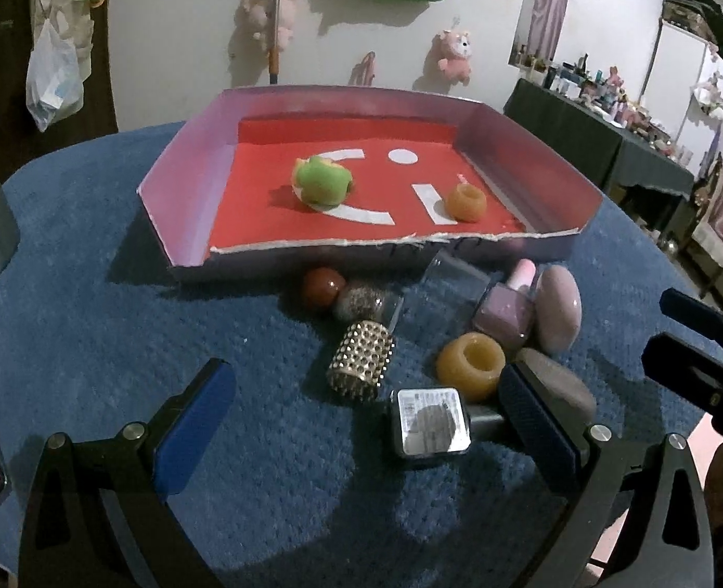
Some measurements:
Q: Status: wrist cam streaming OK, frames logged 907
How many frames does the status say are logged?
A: The status says 907 frames are logged.
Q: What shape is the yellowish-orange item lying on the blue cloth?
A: Ring, like a donut
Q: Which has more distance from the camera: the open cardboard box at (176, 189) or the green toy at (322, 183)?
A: The green toy.
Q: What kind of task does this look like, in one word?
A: Sorting
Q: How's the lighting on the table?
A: Fairly dim, with visible shadows
